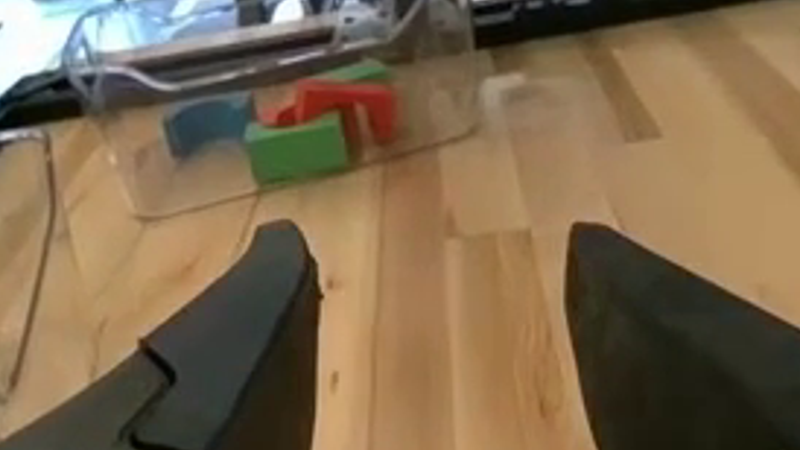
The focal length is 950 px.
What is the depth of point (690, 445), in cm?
7.6
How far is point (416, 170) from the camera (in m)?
0.49
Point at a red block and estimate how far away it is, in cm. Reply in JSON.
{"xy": [348, 100], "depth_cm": 51.4}
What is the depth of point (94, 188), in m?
0.56
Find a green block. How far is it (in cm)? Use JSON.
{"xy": [302, 150], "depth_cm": 51.7}
